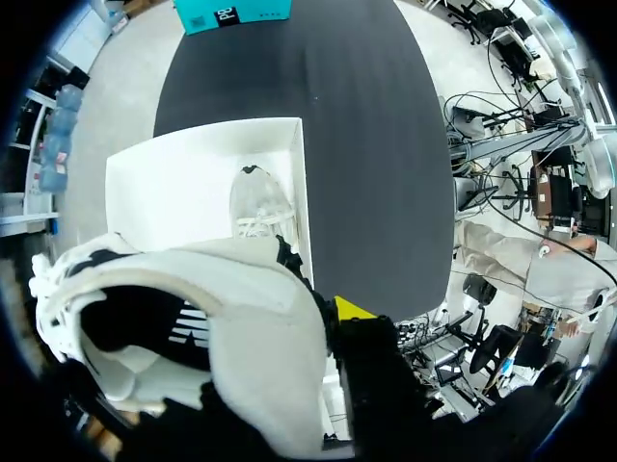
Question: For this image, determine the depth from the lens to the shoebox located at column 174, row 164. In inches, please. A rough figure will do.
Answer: 12in.

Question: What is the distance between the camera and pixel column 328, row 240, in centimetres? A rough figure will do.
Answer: 39cm.

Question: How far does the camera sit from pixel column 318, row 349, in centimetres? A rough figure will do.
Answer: 7cm.

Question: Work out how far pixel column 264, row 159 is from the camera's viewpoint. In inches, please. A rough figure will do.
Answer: 14in.

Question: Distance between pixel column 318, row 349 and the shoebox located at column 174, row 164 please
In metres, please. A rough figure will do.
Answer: 0.39m.

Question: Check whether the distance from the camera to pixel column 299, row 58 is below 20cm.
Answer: No.

